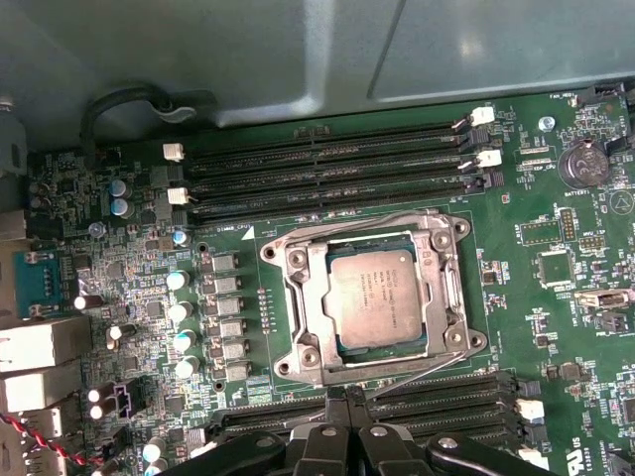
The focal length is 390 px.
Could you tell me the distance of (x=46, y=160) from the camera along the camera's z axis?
0.19 m

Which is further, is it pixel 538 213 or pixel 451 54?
pixel 538 213

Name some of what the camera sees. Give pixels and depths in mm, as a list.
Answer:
- cpu cover [445,293]: 187 mm
- green motherboard [570,308]: 193 mm

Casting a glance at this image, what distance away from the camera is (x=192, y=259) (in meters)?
0.19

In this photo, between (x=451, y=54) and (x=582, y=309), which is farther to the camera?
(x=582, y=309)

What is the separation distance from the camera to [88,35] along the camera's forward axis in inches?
4.62

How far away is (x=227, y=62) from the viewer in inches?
5.74

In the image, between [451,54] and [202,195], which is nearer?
[451,54]

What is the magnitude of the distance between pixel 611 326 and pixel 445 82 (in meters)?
0.14

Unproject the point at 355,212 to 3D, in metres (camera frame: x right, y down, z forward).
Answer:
(0.018, -0.015, 0.192)

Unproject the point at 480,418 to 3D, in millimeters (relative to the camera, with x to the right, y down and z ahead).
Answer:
(77, 83, 184)

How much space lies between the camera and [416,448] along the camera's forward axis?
0.10 metres

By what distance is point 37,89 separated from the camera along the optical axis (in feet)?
0.45

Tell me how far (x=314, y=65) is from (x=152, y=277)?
0.400 ft

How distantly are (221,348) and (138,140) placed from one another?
0.11 metres

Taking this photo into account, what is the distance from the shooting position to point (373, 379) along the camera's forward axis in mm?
188

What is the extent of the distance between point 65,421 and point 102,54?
0.509 feet

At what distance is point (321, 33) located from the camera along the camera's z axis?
5.10 inches
